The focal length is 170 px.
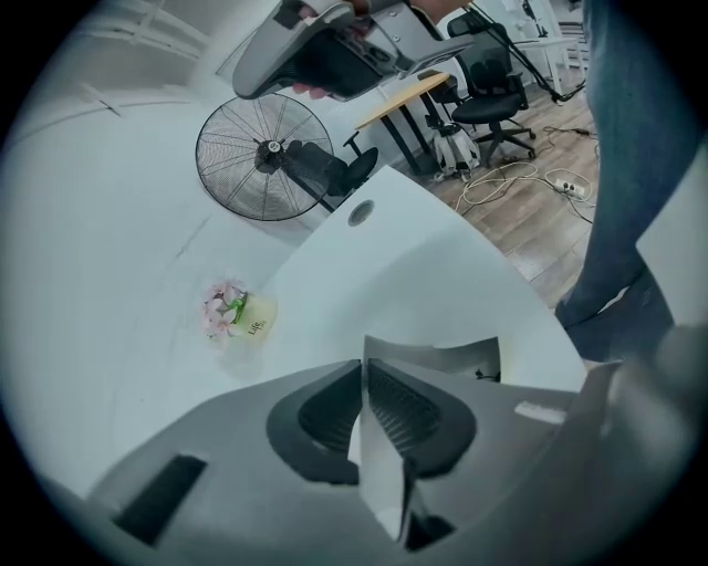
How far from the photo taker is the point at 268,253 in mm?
725

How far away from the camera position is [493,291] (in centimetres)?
11.9

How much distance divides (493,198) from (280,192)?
1.346m

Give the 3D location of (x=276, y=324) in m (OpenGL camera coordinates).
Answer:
(-0.190, -0.101, -0.360)

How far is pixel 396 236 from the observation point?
226 millimetres

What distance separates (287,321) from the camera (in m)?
0.332

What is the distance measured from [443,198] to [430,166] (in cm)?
55.0

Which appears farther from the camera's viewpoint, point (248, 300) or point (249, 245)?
point (249, 245)

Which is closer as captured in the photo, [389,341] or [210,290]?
[389,341]

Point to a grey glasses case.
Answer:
[438,359]

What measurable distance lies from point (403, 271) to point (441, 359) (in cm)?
10.5

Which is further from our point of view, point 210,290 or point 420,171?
point 420,171

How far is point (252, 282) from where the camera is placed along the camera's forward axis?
1.908 feet

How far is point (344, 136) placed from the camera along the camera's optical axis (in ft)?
4.966

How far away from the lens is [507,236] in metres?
0.746

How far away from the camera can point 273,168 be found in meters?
0.751

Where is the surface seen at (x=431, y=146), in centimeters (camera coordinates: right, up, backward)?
(83.6, 151.8, -148.2)

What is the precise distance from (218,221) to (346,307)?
28.67 inches
